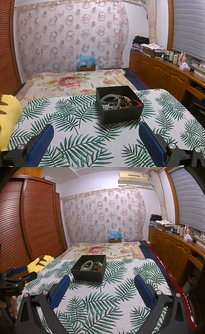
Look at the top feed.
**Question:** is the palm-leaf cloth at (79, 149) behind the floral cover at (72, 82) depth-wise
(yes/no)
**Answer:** No

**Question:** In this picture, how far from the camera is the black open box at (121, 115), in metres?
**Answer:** It's 0.292 metres away.

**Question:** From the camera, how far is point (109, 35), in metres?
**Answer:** Its depth is about 2.050 metres.

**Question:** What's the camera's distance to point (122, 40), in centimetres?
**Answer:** Somewhere near 214.6 centimetres.

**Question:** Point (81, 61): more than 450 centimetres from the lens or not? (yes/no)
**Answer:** No

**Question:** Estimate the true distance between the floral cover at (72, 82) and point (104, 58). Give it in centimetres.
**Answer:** 121.9 centimetres

